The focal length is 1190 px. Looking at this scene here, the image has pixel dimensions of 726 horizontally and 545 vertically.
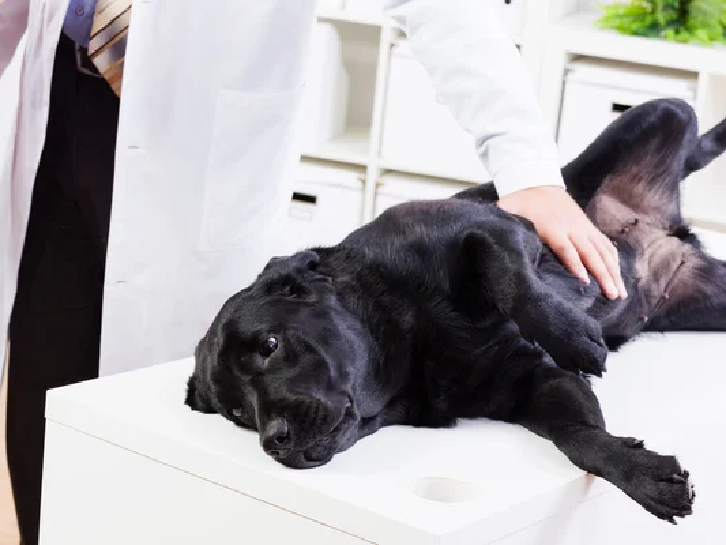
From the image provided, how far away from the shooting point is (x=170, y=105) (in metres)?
1.60

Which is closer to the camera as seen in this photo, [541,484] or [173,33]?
[541,484]

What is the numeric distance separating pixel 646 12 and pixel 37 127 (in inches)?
79.6

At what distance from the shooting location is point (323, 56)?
349cm

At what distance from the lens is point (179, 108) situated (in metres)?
1.61

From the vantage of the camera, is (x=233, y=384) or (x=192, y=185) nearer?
(x=233, y=384)

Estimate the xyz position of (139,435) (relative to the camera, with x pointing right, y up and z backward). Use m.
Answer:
(-0.22, -0.16, -1.18)

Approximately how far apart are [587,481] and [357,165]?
98.4 inches

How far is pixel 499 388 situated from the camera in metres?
1.34

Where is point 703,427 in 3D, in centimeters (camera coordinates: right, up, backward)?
(38, -17, -133)

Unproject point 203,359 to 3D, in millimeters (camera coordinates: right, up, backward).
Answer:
(-167, -91, -1251)

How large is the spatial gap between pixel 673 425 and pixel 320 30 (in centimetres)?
237

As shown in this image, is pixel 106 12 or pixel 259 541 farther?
pixel 106 12

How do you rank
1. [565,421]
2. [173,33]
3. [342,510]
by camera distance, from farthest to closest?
[173,33] → [565,421] → [342,510]

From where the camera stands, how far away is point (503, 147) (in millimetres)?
1481

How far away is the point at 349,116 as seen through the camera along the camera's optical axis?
3.94 m

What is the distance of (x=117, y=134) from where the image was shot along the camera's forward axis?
5.17ft

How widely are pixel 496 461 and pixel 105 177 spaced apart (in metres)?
0.73

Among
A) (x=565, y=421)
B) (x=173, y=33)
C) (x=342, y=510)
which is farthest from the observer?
(x=173, y=33)

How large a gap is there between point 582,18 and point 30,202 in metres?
2.14

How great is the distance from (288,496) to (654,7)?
2387 mm

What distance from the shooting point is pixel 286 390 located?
116 centimetres

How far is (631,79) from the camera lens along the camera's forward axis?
10.3ft
